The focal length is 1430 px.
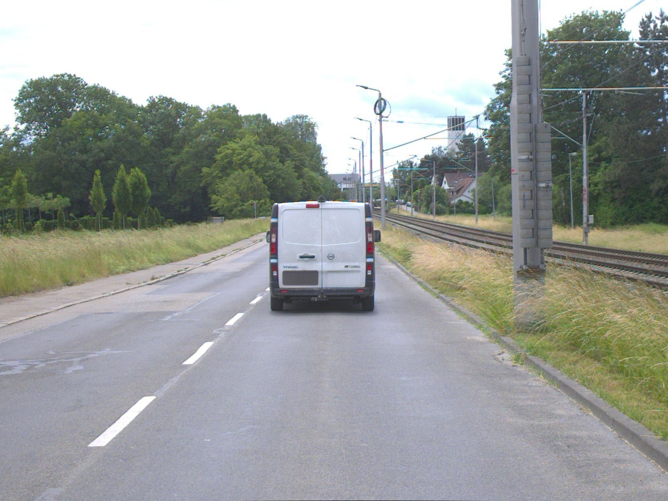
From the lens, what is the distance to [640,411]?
1110cm

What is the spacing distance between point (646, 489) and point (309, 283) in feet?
51.5

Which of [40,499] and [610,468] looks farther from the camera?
[610,468]

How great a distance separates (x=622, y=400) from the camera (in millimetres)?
11826

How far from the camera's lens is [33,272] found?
33404mm

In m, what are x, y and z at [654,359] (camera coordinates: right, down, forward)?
(2.72, 0.92, 12.13)

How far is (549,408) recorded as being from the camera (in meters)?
12.2

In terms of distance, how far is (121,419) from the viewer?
38.7 feet

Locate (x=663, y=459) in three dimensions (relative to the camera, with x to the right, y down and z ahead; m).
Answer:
(2.11, 1.33, 9.14)

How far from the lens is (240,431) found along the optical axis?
438 inches

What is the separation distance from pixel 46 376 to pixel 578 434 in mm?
6891

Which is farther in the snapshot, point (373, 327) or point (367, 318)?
point (367, 318)

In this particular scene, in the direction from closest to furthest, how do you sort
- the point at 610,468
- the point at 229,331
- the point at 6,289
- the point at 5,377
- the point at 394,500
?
the point at 394,500 < the point at 610,468 < the point at 5,377 < the point at 229,331 < the point at 6,289

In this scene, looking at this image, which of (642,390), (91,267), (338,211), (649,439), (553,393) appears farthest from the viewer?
(91,267)

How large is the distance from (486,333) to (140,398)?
8.53 m

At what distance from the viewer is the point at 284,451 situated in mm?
10024

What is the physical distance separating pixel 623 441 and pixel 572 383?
124 inches

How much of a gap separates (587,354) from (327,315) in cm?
995

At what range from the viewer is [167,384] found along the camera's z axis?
14.4m

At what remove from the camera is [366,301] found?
78.7ft

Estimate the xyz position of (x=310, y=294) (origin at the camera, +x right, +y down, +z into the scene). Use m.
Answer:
(-0.40, 0.73, 23.95)

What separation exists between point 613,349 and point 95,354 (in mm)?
7379

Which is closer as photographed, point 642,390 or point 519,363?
point 642,390
